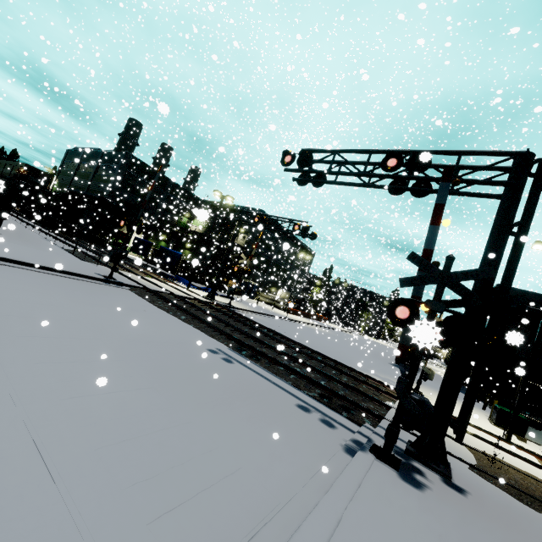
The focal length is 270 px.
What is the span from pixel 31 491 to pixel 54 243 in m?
26.5

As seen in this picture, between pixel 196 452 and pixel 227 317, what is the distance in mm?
14505

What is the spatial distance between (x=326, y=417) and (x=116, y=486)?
6293mm

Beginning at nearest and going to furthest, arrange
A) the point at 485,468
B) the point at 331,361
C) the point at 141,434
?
the point at 141,434 → the point at 485,468 → the point at 331,361

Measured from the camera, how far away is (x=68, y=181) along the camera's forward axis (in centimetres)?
5150

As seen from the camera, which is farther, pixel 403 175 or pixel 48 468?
pixel 403 175

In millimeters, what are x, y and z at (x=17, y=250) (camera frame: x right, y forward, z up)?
(-13666, 14602, 1118)

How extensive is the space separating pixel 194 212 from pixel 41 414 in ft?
13.0

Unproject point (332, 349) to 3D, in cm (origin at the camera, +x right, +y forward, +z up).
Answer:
(538, 2375, -687)

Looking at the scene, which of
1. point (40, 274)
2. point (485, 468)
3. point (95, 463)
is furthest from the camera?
point (40, 274)

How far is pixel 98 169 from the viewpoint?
46156mm

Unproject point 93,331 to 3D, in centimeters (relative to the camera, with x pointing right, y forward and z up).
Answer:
(-537, 820, -183)

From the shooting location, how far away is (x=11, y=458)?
334 centimetres

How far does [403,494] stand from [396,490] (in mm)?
128

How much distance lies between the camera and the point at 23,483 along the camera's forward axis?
3.09 m

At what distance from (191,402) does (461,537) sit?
18.0 ft

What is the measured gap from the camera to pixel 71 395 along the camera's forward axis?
493 centimetres

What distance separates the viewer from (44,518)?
2.83 metres

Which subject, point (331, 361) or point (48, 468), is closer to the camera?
point (48, 468)

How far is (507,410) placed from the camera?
15.4m

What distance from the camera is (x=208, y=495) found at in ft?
12.6

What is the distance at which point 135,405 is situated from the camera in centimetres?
534

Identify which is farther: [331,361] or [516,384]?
[516,384]
